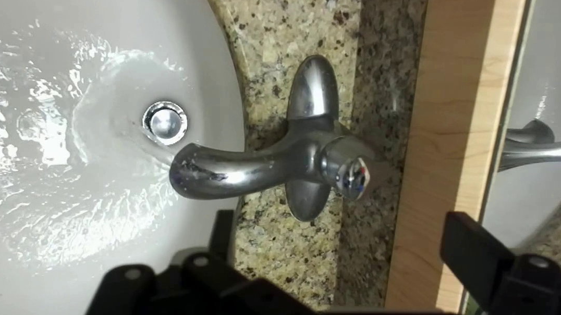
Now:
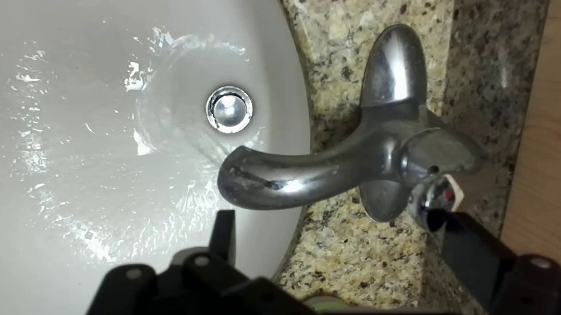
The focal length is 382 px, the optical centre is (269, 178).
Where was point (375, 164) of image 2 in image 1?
[301, 163]
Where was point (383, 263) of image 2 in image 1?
[305, 259]
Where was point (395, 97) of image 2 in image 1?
[315, 112]
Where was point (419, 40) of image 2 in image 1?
[332, 69]
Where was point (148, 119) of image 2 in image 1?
[86, 128]
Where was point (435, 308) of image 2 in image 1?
[348, 298]
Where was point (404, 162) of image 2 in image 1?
[324, 163]
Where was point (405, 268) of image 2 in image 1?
[323, 264]
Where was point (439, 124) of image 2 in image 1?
[349, 133]
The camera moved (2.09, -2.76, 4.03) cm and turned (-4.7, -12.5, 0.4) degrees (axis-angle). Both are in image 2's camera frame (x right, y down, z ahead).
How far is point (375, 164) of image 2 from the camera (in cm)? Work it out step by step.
In image 1: (301, 163)
Lens distortion: small
Corrected for the turn = (301, 163) rotated by (4.7, 12.5, -0.4) degrees = (388, 129)
Shift in y = 129 - 164 = -35 px
Pixels from centre = 129 - 178 = -49 px
Depth = (focal length · move down - pixels from centre · move ahead) / shift = (382 · (-2.76) - (-49) · 4.03) / (-35) = (-1054.32 - (-197.47)) / (-35) = -856.85 / (-35) = 24.5 cm
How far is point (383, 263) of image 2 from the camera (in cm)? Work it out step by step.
In image 1: (305, 259)
Lens distortion: small
Corrected for the turn = (305, 259) rotated by (4.7, 12.5, -0.4) degrees = (392, 229)
Shift in y = 229 - 263 = -34 px
Pixels from centre = 229 - 178 = 51 px
Depth = (focal length · move down - pixels from centre · move ahead) / shift = (382 · (-2.76) - 51 · 4.03) / (-34) = (-1054.32 - 205.53) / (-34) = -1259.85 / (-34) = 37.1 cm
